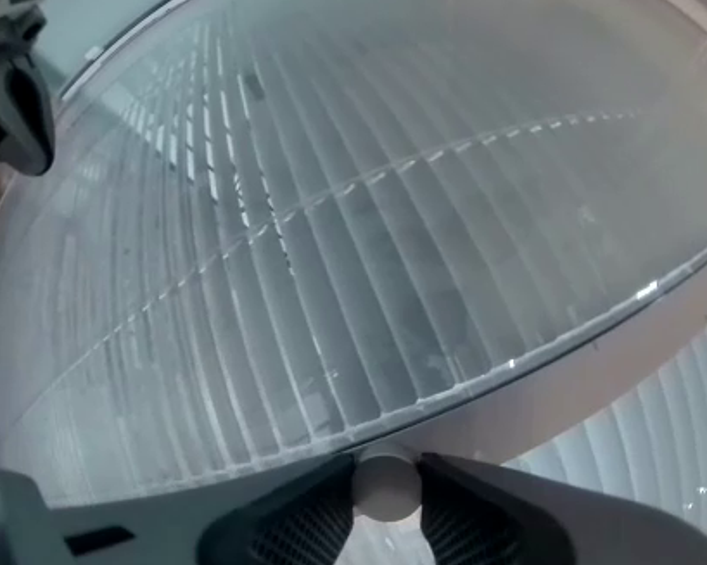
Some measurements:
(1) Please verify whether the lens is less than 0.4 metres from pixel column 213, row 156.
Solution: Yes.
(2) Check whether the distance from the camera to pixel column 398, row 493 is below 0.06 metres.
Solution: No.
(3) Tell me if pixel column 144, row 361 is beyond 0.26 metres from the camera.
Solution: No.
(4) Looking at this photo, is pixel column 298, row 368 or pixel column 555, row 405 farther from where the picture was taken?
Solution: pixel column 298, row 368
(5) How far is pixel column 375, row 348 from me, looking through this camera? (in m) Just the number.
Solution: 0.141
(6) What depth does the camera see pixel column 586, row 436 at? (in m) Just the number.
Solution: 0.088
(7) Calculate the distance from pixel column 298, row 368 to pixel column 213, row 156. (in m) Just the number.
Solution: 0.206
